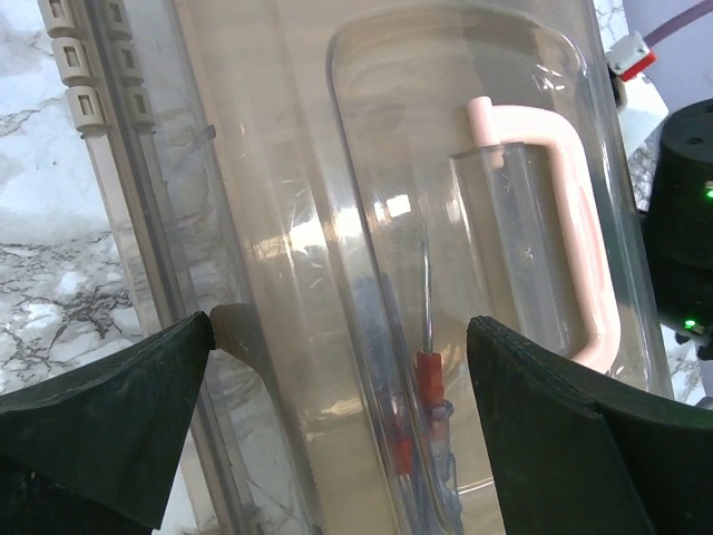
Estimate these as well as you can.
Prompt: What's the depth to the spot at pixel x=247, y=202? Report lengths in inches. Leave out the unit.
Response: 5.1

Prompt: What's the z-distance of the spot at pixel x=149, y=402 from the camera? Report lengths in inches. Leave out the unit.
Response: 4.2

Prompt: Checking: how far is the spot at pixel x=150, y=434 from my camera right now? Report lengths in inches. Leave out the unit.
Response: 4.2

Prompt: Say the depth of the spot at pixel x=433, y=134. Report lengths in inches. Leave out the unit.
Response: 6.6

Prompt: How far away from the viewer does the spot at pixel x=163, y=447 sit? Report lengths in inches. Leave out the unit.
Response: 4.4

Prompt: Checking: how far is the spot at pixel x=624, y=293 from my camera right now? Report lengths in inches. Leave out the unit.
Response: 7.6

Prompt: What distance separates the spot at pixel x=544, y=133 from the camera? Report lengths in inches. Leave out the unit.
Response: 6.7

